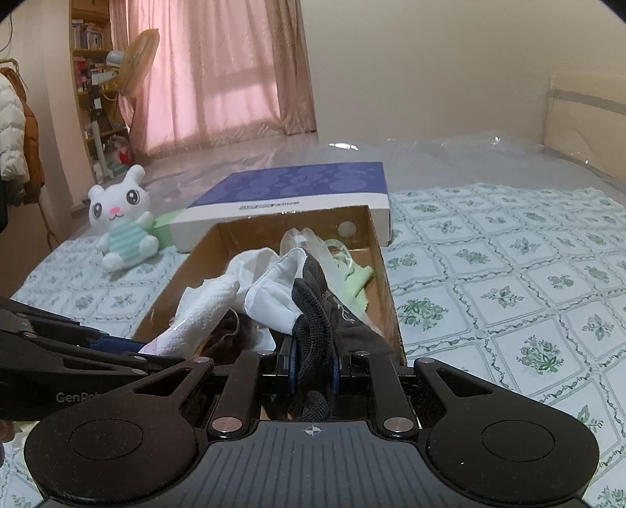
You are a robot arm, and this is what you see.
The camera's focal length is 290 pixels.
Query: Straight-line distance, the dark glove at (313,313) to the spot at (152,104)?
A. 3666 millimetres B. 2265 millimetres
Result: B. 2265 millimetres
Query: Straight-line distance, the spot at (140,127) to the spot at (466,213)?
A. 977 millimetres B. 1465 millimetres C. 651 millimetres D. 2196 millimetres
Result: D. 2196 millimetres
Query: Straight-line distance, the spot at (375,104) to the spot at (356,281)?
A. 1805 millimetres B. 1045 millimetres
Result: B. 1045 millimetres
